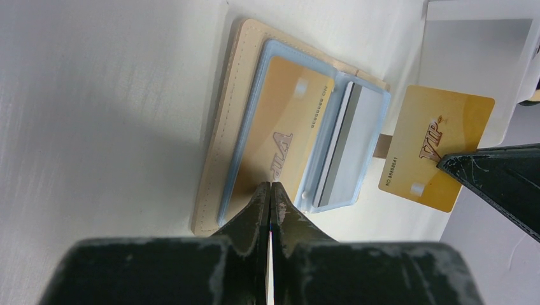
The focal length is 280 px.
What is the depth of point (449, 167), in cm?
19.1
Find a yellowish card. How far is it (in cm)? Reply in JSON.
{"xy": [443, 117], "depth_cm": 19.3}
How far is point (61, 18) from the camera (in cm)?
7.8
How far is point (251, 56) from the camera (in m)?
0.12
